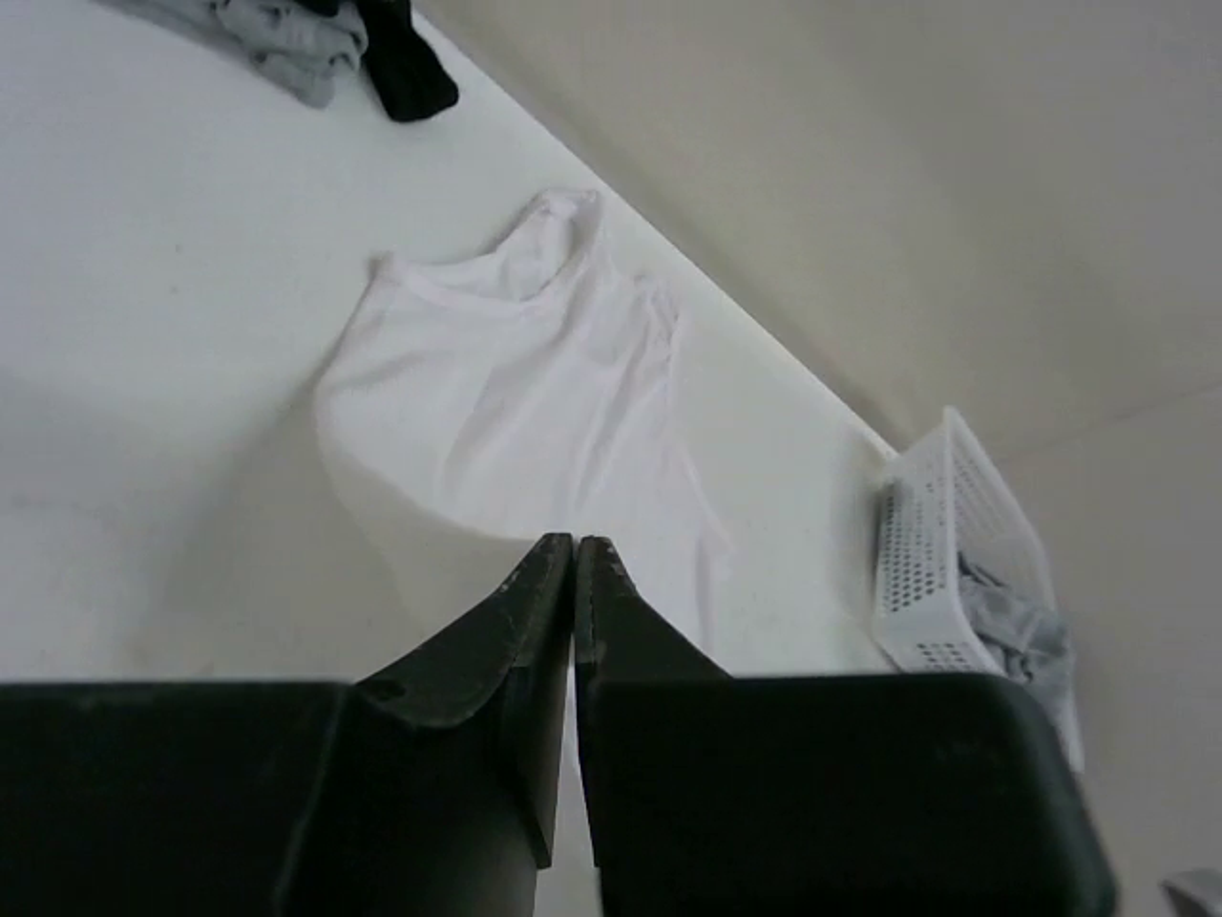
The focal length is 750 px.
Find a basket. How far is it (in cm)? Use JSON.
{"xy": [948, 501], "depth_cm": 74.3}
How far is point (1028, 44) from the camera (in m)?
0.598
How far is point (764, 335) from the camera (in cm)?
81.9
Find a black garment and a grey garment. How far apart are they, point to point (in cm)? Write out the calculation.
Black garment: pixel (413, 85), depth ≈ 50.5 cm
Grey garment: pixel (298, 48), depth ≈ 42.9 cm
Difference in the image plane ≈ 5.1 cm
Depth difference = 50.5 - 42.9 = 7.6 cm
Straight-line distance = √(difference in the image plane² + depth difference²) = √(5.1² + 7.6²) = 9.2 cm
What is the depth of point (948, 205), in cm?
72.2
